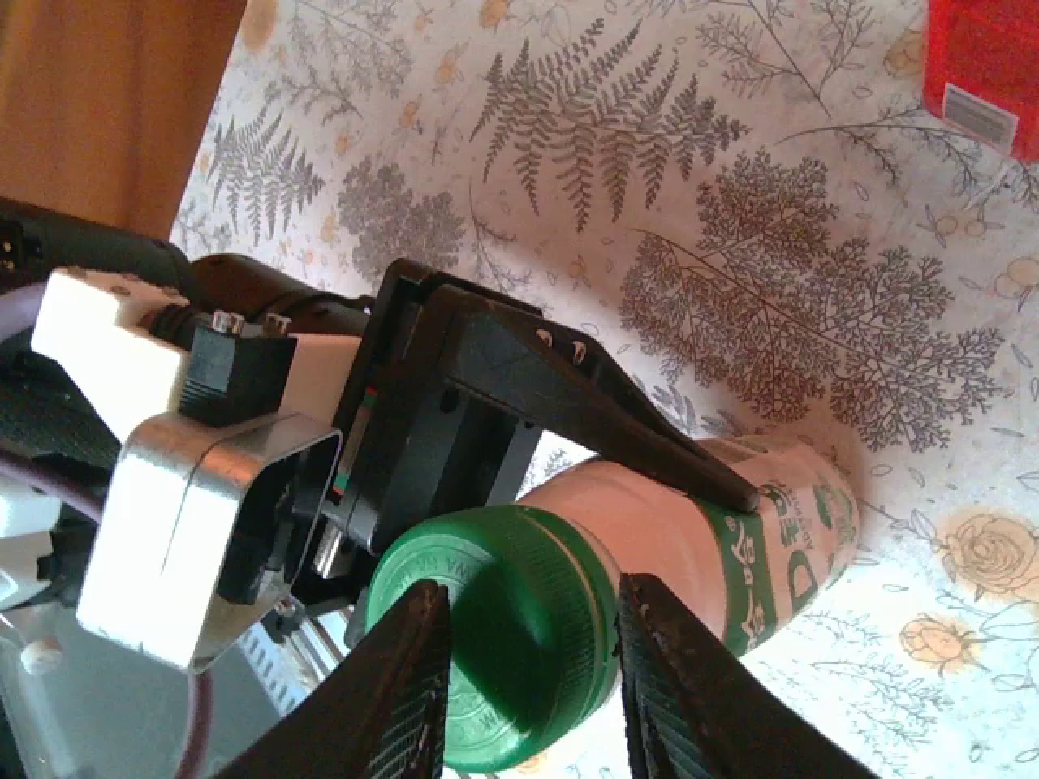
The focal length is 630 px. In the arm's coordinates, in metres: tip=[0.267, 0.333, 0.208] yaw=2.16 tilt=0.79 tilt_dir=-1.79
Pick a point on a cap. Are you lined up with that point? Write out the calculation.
Cap: at (520, 649)
Going straight down, the gripper lands at: (535, 607)
Offset right in the image ≈ 0.000 m
Offset up in the image ≈ -0.005 m
Image right, in the arm's axes = (cos(yaw), sin(yaw)) = (cos(2.16), sin(2.16)) = (-0.556, 0.831)
Image up, in the arm's axes = (-sin(yaw), cos(yaw)) = (-0.831, -0.556)
Move = offset right × image right + offset up × image up = 0.000 × (-0.556, 0.831) + (-0.005) × (-0.831, -0.556) = (0.004, 0.003) m
Goal = tip + move = (0.267, 0.333) + (0.004, 0.003) = (0.271, 0.336) m
Length of the move = √(0.004² + 0.003²) = 0.005 m
Lined up (within 0.02 m)? 0.005 < 0.02, so yes
